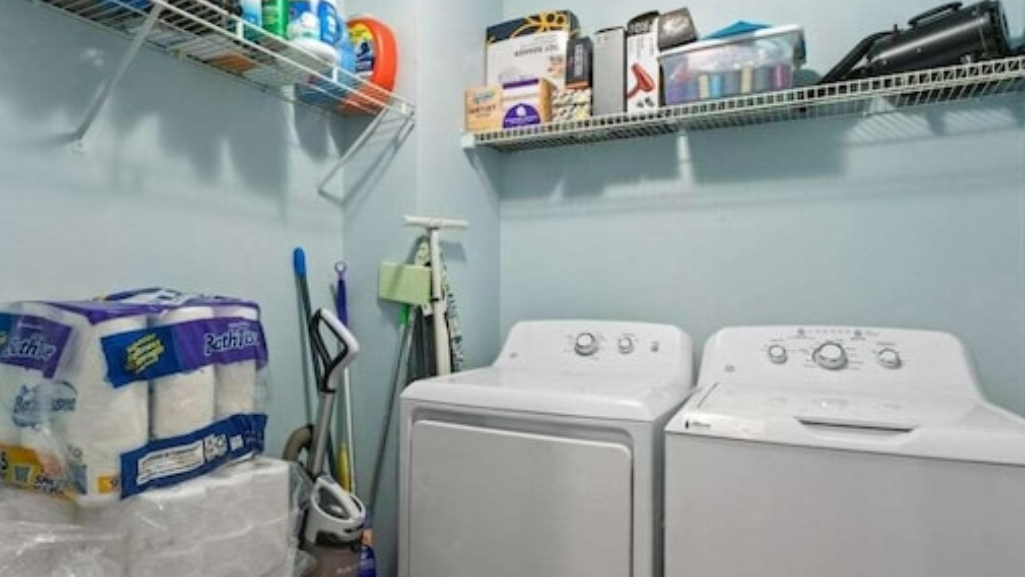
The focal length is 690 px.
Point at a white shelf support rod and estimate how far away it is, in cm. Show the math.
Location: (114, 78)
Edge pixels: (74, 147), (159, 7)
Size in the image = sqrt((159 - 74)^2 + (147 - 7)^2) = 164 px
Real size: about 28.6 cm
Distance from the camera = focal length * real size / size in the image = 690 * 28.6 / 164 = 120.3 cm
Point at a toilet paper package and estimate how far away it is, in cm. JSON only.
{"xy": [118, 391], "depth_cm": 96.8}
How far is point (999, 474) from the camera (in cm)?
98.1
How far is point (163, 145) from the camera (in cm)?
133.6
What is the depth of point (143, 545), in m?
0.990
